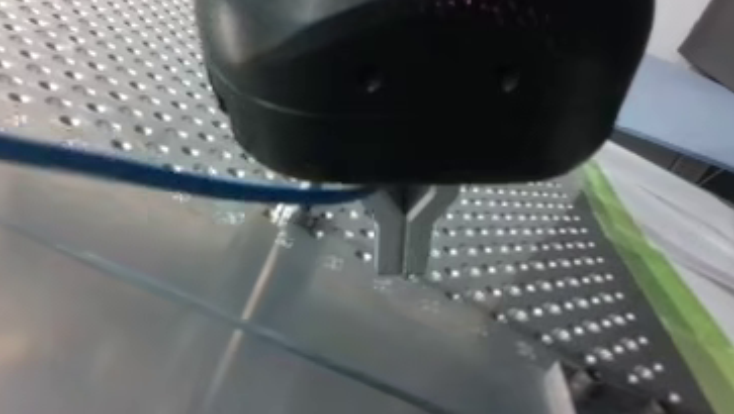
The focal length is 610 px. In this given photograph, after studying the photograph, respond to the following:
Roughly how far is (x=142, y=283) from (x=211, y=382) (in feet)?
0.126

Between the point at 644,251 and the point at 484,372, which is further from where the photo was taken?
the point at 644,251

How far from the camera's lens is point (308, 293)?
20.0cm

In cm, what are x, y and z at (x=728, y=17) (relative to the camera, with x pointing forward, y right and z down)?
(128.7, 74.1, -38.9)

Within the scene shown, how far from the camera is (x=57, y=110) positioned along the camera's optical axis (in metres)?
0.231

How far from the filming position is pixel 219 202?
0.225 meters

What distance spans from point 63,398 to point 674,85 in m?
1.219

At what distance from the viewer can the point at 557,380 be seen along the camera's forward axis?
0.721ft

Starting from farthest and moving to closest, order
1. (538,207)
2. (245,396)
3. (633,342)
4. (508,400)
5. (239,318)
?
(538,207) > (633,342) > (508,400) > (239,318) > (245,396)

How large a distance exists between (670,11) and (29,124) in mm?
1428

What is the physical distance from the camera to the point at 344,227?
0.253m

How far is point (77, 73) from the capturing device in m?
0.266

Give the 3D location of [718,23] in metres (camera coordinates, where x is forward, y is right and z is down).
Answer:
(1.304, 0.730, -0.381)

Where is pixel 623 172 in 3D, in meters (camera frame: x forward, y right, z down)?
(0.675, 0.278, -0.037)

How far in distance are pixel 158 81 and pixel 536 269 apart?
0.207m

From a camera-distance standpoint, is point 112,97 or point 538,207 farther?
point 538,207

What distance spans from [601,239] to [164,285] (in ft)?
1.025

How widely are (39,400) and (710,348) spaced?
0.317 m

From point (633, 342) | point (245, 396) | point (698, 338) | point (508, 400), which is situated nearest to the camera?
point (245, 396)

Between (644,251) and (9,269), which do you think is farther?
(644,251)

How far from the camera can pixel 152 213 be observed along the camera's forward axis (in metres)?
0.201

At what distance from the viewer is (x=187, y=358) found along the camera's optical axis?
0.152m

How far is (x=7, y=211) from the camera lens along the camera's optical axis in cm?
17.0
